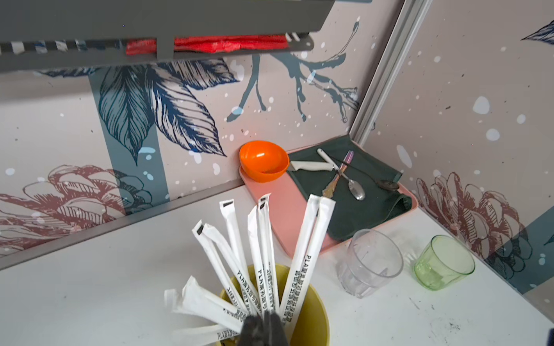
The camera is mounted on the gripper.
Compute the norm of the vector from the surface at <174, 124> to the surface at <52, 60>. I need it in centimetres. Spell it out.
twenty-nine centimetres
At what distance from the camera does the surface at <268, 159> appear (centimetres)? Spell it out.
sixty-three centimetres
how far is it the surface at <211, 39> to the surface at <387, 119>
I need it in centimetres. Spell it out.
sixty-two centimetres
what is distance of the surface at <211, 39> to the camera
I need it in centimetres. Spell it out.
twenty-six centimetres
